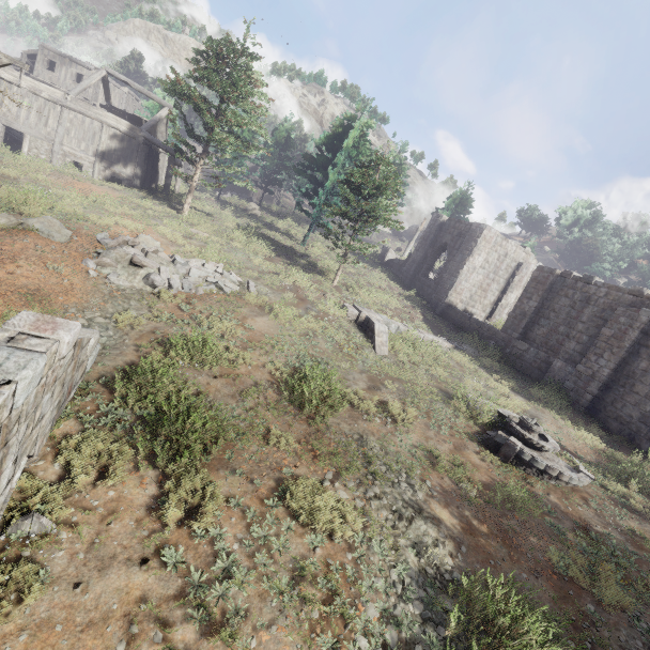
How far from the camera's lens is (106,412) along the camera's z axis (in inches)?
262

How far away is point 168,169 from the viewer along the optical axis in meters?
24.7

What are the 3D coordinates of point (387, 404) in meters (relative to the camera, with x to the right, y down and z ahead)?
(1.96, 2.51, 10.74)

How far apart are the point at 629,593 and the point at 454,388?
7.74 metres

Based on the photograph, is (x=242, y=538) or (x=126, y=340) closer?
(x=242, y=538)

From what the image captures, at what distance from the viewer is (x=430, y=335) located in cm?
1886

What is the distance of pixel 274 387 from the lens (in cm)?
976

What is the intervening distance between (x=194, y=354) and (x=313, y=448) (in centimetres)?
386

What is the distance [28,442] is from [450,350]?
17399 millimetres

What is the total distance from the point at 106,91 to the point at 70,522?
111 ft

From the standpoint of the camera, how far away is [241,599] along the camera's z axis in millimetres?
4760

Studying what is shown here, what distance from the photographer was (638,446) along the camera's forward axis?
45.7ft

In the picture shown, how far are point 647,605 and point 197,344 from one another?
11.0m

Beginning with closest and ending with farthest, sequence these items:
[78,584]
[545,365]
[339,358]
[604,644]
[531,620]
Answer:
[78,584]
[531,620]
[604,644]
[339,358]
[545,365]

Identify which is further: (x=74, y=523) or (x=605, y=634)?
(x=605, y=634)

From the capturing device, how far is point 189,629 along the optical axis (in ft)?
14.2

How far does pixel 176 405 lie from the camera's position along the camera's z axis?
7.55 metres

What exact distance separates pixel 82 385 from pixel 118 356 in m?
1.38

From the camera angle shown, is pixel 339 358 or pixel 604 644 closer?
pixel 604 644

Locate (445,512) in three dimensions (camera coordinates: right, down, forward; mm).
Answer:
(2670, 4171, 7587)

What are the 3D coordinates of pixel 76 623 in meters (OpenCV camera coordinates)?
(-2.95, 3.55, 4.02)

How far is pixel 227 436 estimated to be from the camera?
7.11 meters

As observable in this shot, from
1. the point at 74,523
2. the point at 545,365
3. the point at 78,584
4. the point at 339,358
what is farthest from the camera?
the point at 545,365
